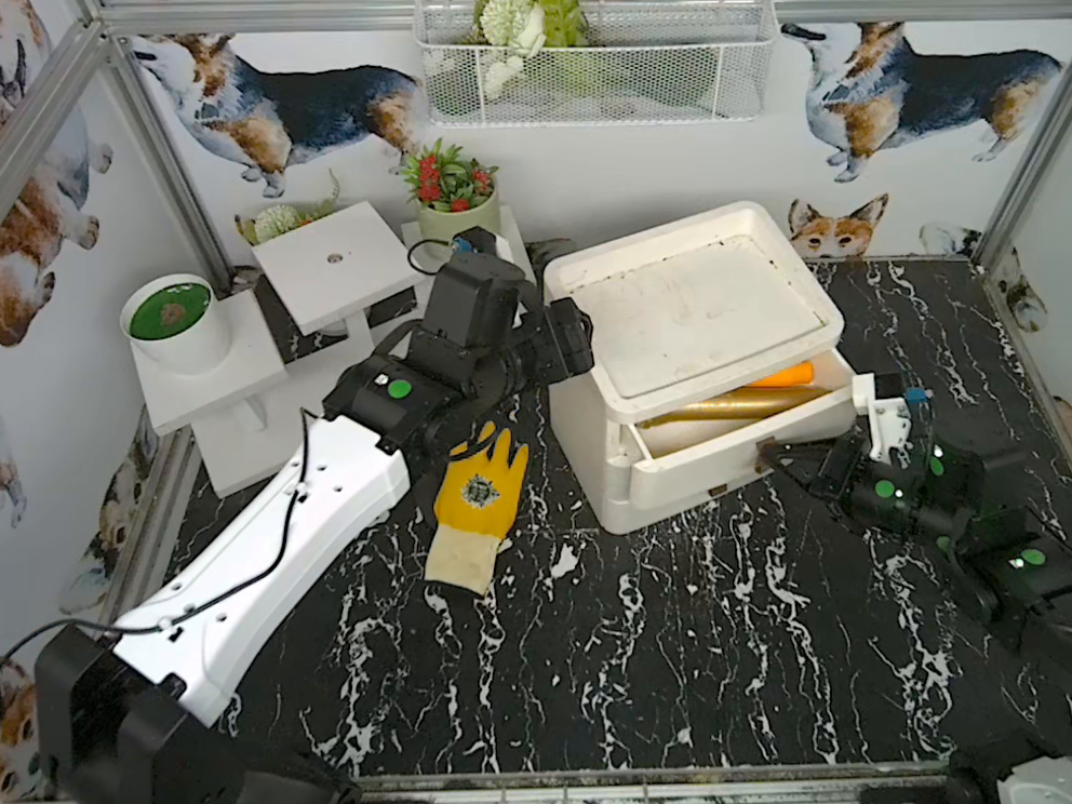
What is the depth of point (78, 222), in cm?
90.8
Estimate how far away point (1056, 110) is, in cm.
106.4
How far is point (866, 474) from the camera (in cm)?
70.3
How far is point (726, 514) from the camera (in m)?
0.978
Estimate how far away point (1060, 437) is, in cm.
110.3
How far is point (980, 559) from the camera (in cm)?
60.6
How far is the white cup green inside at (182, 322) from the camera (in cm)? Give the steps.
Opposite edges: (148, 356), (215, 289)
Physical size ≈ 9.8 cm
Size in the image = sqrt((215 - 148)^2 + (356 - 289)^2) = 95 px
Focal length ≈ 810 px
Distance = focal length * physical size / size in the image = 810 * 9.8 / 95 = 83.6 cm
